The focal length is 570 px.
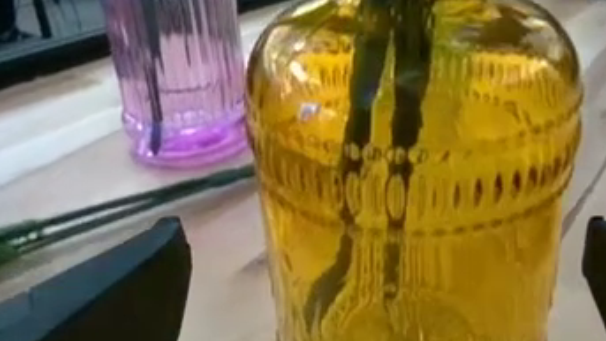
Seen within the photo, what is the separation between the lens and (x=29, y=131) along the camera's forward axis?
329 mm

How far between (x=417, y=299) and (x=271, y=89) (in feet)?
0.150

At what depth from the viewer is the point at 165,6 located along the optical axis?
0.247 meters

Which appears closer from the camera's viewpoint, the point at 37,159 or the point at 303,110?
the point at 303,110

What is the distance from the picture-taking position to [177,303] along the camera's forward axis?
0.100m

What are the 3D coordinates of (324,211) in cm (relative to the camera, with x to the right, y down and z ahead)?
(0.4, 0.7, 9.9)

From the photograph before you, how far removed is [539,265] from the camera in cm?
10.8

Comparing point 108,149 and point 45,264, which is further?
point 108,149

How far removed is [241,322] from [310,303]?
0.246 ft

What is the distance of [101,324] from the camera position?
0.076m

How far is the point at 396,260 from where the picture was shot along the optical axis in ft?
0.326

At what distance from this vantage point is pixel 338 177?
0.095 m

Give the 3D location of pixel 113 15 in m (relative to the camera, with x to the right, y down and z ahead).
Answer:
(-0.083, -0.068, 0.253)

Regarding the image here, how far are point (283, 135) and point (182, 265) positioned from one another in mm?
29

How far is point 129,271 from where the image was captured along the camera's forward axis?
0.275 ft

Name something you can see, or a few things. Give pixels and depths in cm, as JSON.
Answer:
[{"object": "yellow vase", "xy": [416, 138], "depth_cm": 9.0}]

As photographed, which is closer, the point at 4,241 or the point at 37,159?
the point at 4,241

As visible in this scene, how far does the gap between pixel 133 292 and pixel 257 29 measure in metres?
0.429
